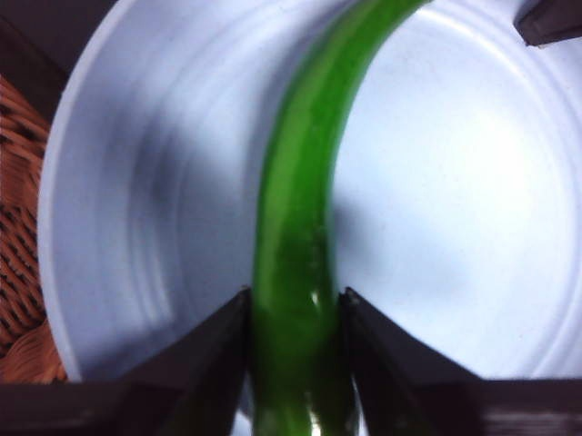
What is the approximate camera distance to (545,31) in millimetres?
170

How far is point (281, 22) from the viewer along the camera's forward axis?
0.153 metres

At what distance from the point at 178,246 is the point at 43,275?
48 mm

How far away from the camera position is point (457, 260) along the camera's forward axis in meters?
0.186

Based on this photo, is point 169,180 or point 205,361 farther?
point 169,180

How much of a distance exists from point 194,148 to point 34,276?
0.317 ft

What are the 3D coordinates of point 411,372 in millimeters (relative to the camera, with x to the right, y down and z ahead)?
(22, 30, 81)

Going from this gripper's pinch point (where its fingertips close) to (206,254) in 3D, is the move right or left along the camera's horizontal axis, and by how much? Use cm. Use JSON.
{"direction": "left", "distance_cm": 3.5}

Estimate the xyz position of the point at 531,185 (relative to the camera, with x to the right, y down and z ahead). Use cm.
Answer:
(10.8, -1.5, 19.1)

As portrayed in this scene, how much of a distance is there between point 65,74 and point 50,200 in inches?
4.06

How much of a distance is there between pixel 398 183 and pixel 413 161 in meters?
0.012

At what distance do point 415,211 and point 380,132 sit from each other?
38 mm

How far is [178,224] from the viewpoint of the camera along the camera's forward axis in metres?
0.158

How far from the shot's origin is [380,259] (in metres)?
0.181

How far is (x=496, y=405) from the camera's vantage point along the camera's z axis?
53 millimetres

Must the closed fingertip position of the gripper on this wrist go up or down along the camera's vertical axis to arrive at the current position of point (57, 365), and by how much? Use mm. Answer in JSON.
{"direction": "down", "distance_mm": 27}

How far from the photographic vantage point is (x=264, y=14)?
0.487 feet

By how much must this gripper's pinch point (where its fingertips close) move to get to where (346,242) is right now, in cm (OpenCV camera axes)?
(2.1, -1.7, 4.6)

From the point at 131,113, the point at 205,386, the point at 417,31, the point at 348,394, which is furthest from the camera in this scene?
the point at 417,31

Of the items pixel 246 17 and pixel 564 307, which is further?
pixel 564 307

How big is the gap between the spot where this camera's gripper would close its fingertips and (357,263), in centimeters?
5.4

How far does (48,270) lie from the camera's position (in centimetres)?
12.0

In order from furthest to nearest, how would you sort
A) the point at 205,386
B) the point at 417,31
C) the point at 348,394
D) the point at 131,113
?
1. the point at 417,31
2. the point at 131,113
3. the point at 348,394
4. the point at 205,386

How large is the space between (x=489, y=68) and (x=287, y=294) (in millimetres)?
150

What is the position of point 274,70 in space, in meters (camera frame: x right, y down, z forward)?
(-0.009, -0.058, 0.160)

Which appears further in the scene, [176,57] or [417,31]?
[417,31]

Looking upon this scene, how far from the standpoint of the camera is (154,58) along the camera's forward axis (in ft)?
0.432
